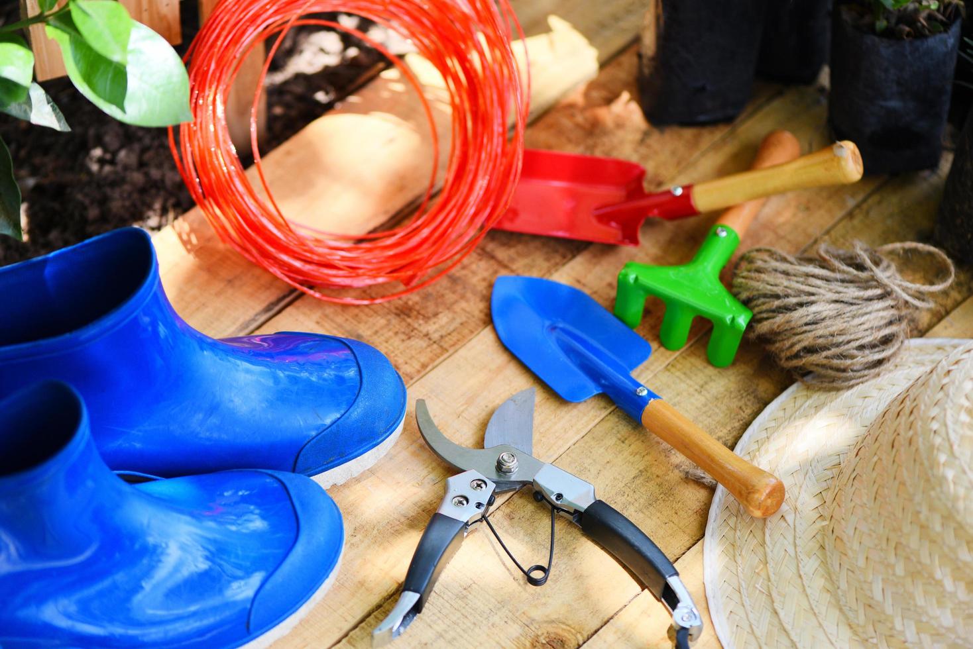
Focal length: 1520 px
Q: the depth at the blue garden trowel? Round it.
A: 84 cm.
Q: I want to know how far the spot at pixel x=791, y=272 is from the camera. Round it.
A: 86 cm.
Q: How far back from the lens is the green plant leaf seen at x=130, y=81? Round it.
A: 68 cm.
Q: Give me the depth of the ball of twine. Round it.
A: 84 cm.
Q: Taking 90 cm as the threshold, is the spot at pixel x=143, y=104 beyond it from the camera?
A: No.
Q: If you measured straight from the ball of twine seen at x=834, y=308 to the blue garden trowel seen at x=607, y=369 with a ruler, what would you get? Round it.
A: 13 cm.
